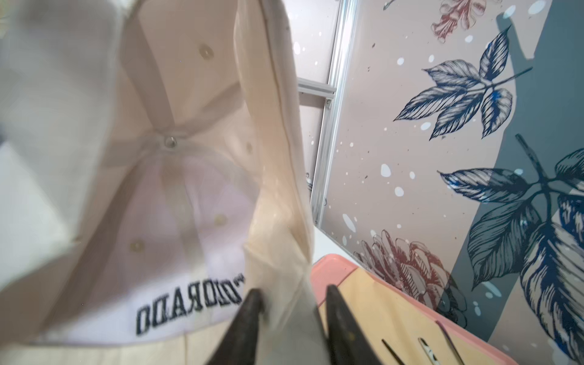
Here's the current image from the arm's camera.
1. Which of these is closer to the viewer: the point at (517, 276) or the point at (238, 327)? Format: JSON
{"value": "point at (238, 327)"}
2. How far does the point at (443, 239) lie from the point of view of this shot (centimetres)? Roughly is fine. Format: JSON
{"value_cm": 45}
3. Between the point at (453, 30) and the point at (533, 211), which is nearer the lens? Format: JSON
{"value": "point at (533, 211)"}
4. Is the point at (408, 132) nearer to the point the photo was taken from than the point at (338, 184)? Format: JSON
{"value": true}
